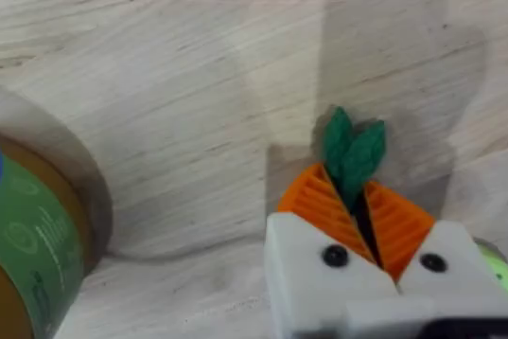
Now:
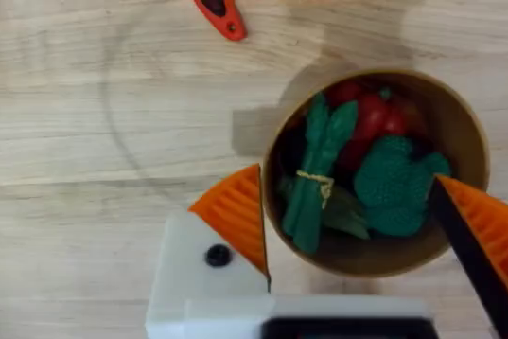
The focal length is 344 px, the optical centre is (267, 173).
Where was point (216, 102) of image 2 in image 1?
out of view
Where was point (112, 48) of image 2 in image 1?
out of view
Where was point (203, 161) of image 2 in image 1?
out of view
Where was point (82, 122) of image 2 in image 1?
out of view
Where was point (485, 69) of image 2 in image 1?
[102, 57]
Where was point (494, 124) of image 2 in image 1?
[166, 131]
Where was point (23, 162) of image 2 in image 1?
out of view
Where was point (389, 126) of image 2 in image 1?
out of view
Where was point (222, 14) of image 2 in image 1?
out of view
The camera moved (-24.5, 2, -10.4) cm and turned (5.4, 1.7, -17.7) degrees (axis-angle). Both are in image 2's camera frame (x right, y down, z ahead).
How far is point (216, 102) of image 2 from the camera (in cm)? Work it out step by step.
Match in image 1: out of view, so can't triangulate
Depth by eye ≈ 30.3 cm
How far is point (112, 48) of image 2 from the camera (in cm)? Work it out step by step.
Match in image 1: out of view, so can't triangulate
Depth by eye ≈ 29.7 cm
